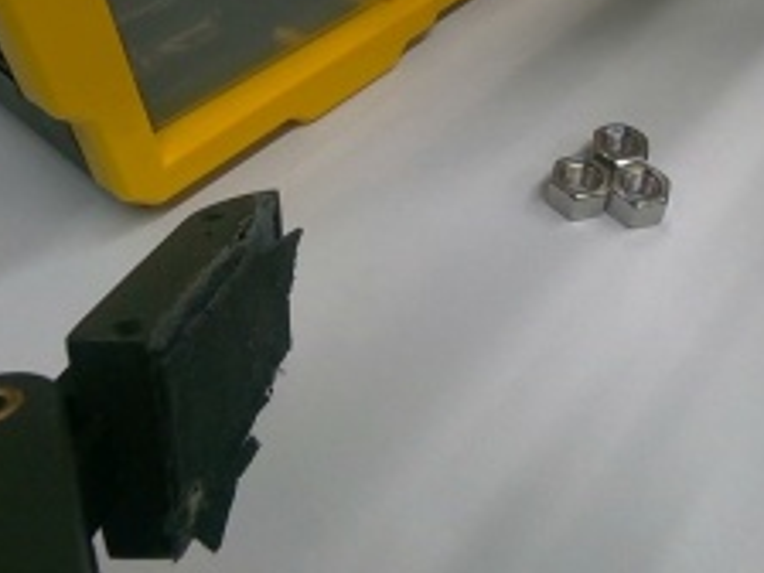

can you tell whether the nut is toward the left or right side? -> right
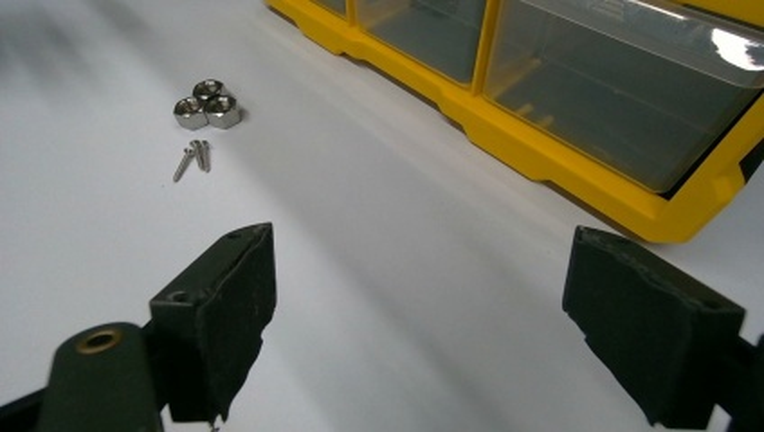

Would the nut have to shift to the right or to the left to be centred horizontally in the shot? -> right
